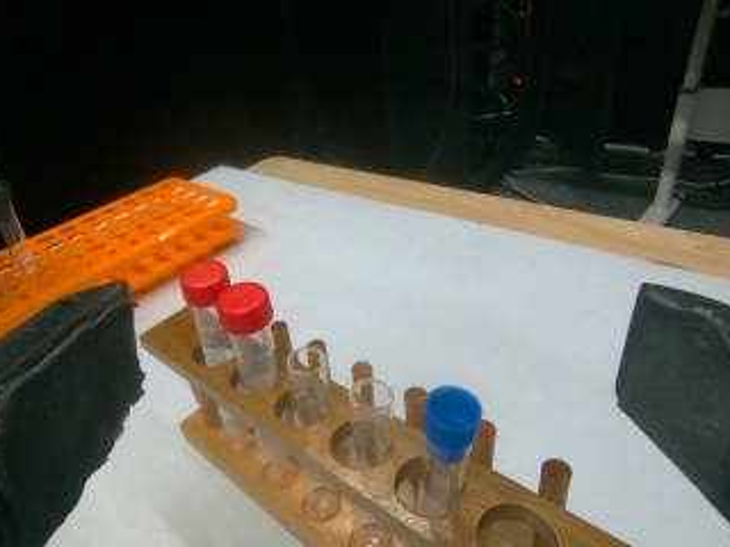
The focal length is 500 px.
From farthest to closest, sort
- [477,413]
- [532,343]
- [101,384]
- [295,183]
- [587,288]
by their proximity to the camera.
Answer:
[295,183] > [587,288] > [532,343] > [477,413] > [101,384]

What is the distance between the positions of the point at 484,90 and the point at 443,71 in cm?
42.3

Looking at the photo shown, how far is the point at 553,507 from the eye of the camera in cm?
15.6

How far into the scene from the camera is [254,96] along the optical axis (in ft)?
4.948

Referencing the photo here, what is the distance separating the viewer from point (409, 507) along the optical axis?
0.161m

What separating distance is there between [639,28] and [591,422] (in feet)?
6.402

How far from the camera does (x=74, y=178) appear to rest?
3.372 ft

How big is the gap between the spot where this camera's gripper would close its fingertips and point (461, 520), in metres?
0.087

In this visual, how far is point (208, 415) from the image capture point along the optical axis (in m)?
0.275

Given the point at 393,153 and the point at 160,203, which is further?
the point at 393,153

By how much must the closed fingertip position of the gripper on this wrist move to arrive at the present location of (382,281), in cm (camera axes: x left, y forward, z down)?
(-1.4, 30.5, 0.0)

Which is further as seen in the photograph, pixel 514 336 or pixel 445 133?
pixel 445 133

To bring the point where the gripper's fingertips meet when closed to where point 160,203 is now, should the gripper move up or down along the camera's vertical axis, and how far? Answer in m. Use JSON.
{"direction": "up", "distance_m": 0.077}

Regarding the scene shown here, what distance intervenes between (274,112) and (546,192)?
1033 millimetres

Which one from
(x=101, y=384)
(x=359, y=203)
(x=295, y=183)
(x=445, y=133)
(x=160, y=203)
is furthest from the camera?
(x=445, y=133)

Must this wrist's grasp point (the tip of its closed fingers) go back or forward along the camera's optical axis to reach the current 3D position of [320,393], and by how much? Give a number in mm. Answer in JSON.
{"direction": "forward", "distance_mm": 75}

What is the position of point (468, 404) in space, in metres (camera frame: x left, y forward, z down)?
(-0.030, 0.149, 0.039)

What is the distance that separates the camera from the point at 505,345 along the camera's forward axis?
0.340m

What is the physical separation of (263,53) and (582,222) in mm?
1281

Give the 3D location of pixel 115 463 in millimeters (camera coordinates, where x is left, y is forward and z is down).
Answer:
(150, 285, 114)

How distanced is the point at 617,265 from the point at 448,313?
0.469 ft

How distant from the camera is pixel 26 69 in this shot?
2.908 ft

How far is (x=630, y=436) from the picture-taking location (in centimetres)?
27.3

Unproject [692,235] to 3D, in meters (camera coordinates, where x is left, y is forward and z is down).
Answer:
(-0.288, 0.460, -0.033)

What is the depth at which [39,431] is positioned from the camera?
0.201ft

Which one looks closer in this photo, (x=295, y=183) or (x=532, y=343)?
(x=532, y=343)

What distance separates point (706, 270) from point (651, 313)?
1.324 ft
